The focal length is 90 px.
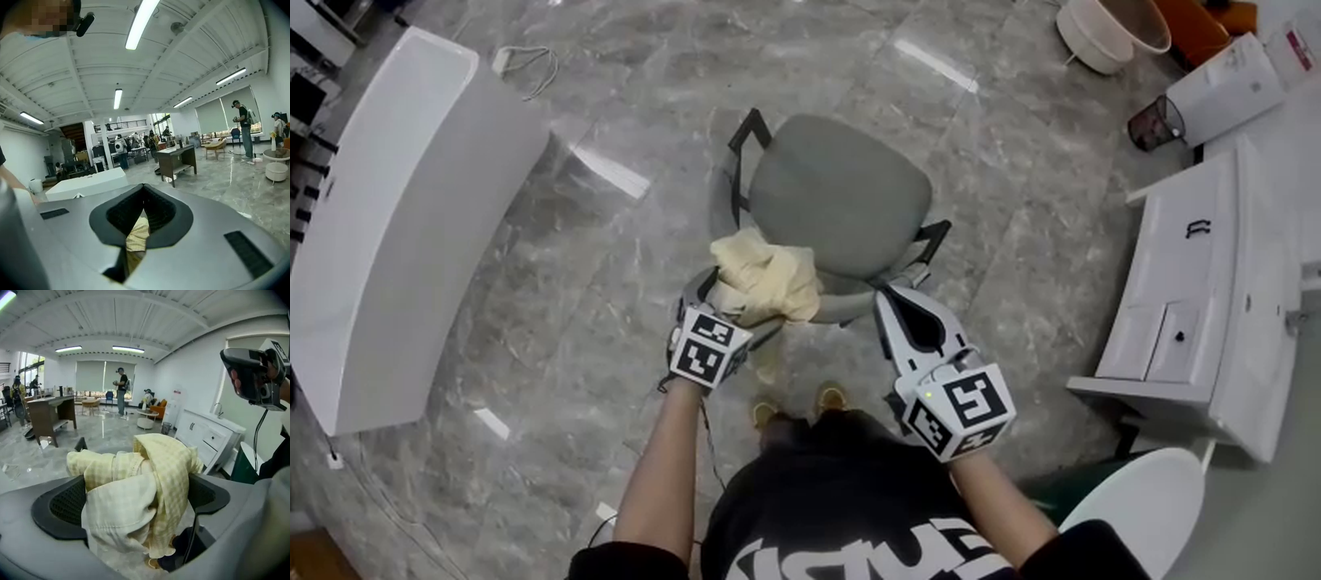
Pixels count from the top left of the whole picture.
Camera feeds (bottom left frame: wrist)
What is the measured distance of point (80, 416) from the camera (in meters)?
2.362

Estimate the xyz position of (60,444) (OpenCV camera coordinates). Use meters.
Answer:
(-1.397, 0.162, 1.051)

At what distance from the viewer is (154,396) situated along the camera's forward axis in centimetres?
437.9

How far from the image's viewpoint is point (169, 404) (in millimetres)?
2380

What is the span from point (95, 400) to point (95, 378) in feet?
7.431

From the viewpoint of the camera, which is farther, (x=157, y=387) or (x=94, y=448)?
(x=157, y=387)

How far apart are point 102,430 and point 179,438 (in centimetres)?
166.3

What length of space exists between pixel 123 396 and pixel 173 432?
79.23 inches

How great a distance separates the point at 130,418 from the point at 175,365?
8.307 ft

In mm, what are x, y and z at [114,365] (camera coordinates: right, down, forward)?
(-1576, -3713, 3628)

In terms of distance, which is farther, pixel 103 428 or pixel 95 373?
pixel 95 373

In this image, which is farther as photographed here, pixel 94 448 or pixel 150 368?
pixel 150 368

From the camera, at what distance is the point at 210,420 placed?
40.75 inches

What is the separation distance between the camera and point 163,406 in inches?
122.65

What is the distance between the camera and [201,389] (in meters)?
1.635

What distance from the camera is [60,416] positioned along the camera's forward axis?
1333mm

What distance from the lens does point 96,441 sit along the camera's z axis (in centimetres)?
136.1
